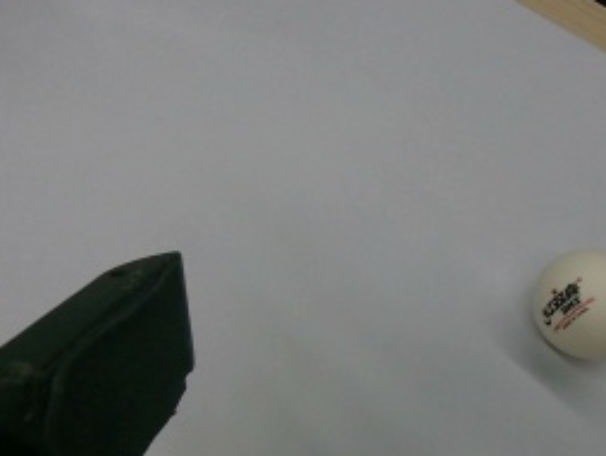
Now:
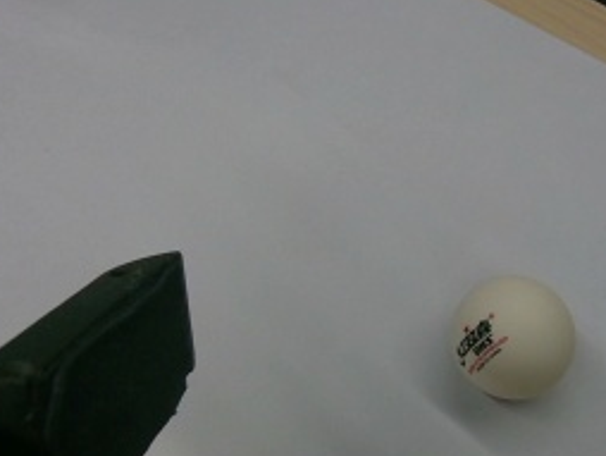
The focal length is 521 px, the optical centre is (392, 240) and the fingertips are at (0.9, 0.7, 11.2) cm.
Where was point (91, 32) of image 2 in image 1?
[192, 18]
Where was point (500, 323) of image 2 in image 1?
[587, 286]
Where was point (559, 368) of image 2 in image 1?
out of view
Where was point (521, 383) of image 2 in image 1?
[598, 344]
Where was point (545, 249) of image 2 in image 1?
[605, 237]
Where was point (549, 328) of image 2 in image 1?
out of view
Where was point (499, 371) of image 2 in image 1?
[581, 330]
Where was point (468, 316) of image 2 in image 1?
[555, 281]
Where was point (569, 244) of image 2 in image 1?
out of view
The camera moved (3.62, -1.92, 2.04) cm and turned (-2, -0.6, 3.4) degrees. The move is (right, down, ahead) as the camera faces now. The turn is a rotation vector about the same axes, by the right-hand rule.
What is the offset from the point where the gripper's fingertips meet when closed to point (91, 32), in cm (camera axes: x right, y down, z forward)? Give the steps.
Same point in image 1: (192, 18)
Lens distortion: small
Corrected for the turn = (192, 18) rotated by (2, 0.6, -3.4) degrees = (182, 9)
Disparity in x = 182 − 91 = 91 px
Pixels from centre = 182 − 392 = -210 px
Depth = (focal length × move right − pixels from centre × move ahead) ÷ disparity = (521 × 3.62 − (-210) × 2.04) ÷ 91 = (1886.02 − (-428.4)) ÷ 91 = 2314.42 ÷ 91 = 25.4 cm
Right of the camera ≈ -14.8 cm
Down from the camera ≈ -10.3 cm
From the fingertips = (right, down, depth) − fingertips = (-14.8, -10.3, 25.4) − (0.9, 0.7, 11.2) = (-15.7, -11.0, 14.2) cm
Would closing now pinch that exact spot? no
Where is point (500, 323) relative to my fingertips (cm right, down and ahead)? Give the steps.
Same point in image 1: (587, 286)
Lens distortion: small
Corrected for the turn = (587, 286) rotated by (2, 0.6, -3.4) degrees = (595, 256)
Disparity in x = 595 − 500 = 95 px
Pixels from centre = 595 − 392 = 203 px
Depth = (focal length × move right − pixels from centre × move ahead) ÷ disparity = (521 × 3.62 − 203 × 2.04) ÷ 95 = (1886.02 − 414.12) ÷ 95 = 1471.9 ÷ 95 = 15.5 cm
Right of the camera = (x − centre x) × depth ÷ focal length = (500 − 392) × 15.5 ÷ 521 = 3.2 cm
Down from the camera = (y − centre y) × depth ÷ focal length = (323 − 240) × 15.5 ÷ 521 = 2.5 cm
From the fingertips = (right, down, depth) − fingertips = (3.2, 2.5, 15.5) − (0.9, 0.7, 11.2) = (2.3, 1.8, 4.3) cm
Would closing now pinch that exact spot? no
